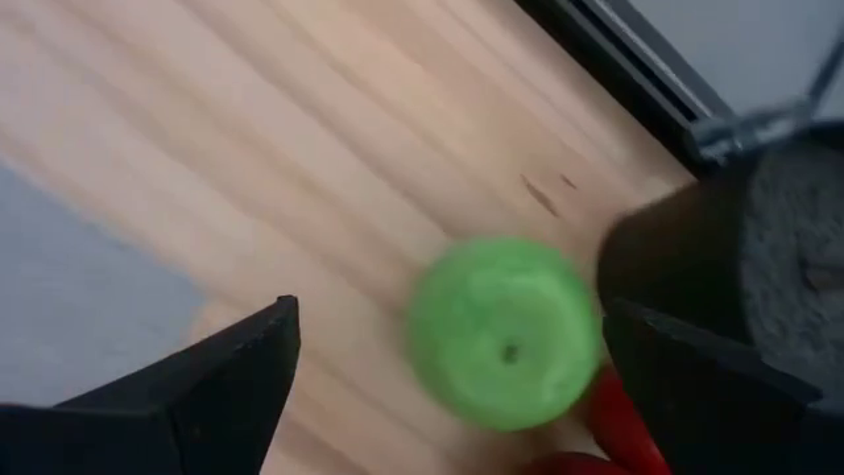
The breadth of the green apple @ (501, 329) is about 72mm.
The range from the camera to the black pot @ (739, 238) is 151mm.
